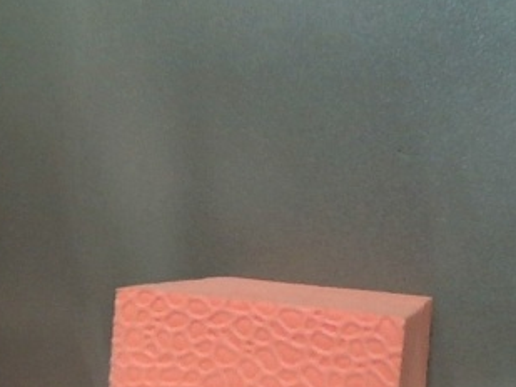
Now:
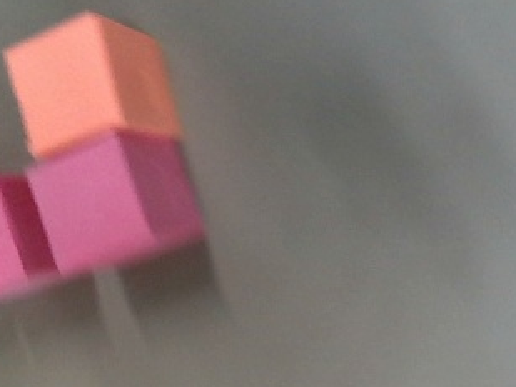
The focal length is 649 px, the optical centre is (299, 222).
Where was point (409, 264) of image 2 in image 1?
out of view
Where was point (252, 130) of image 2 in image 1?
out of view
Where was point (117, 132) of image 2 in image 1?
out of view
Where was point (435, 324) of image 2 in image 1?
out of view
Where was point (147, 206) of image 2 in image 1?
out of view
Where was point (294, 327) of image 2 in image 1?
out of view
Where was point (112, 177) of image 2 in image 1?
out of view
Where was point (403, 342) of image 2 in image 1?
out of view
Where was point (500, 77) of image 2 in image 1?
out of view
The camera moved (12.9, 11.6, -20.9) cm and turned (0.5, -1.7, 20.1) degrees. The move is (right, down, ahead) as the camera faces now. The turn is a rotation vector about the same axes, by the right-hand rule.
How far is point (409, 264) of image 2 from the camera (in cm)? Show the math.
Match in image 1: out of view, so can't triangulate
Depth ≈ 34.1 cm
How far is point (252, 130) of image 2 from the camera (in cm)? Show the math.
Match in image 1: out of view, so can't triangulate
Depth ≈ 36.6 cm
